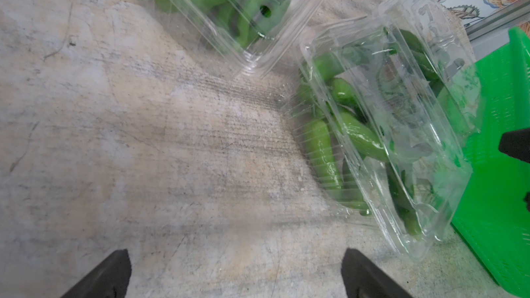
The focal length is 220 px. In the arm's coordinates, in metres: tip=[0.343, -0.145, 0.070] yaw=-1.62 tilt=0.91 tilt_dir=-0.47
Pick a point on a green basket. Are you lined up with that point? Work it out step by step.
Green basket: pixel (500, 213)
Going straight down, the gripper lands at: (195, 248)
Offset right in the image ≈ 0.310 m
Offset up in the image ≈ 0.019 m
Image right, in the arm's axes = (cos(yaw), sin(yaw)) = (cos(-1.62), sin(-1.62)) = (-0.049, -0.999)
Image up, in the arm's axes = (-sin(yaw), cos(yaw)) = (0.999, -0.049)
Move = offset right × image right + offset up × image up = 0.310 × (-0.049, -0.999) + 0.019 × (0.999, -0.049) = (0.004, -0.311) m
Goal = tip + move = (0.343, -0.145) + (0.004, -0.311) = (0.347, -0.456) m
Length of the move = √(0.004² + (-0.311)²) = 0.311 m
Lined up (within 0.02 m)? 0.311 ≥ 0.02, so no
